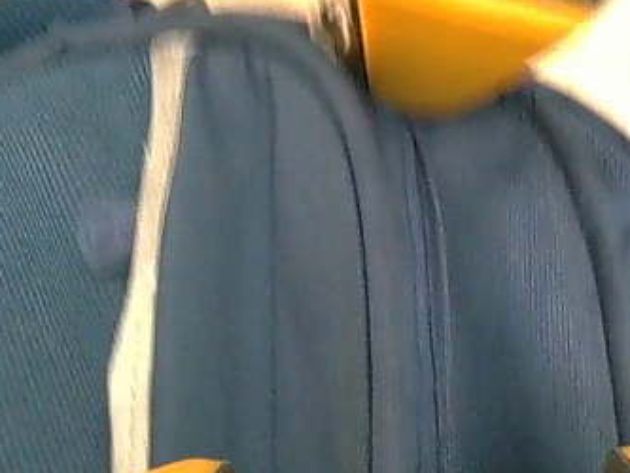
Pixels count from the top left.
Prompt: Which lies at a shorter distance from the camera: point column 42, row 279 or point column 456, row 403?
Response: Point column 456, row 403

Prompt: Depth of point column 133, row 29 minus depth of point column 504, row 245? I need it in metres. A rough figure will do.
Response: Roughly 0.03 m

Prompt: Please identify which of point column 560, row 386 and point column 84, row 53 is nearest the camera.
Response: Point column 560, row 386

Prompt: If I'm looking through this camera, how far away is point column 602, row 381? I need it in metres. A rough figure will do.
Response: Roughly 0.12 m

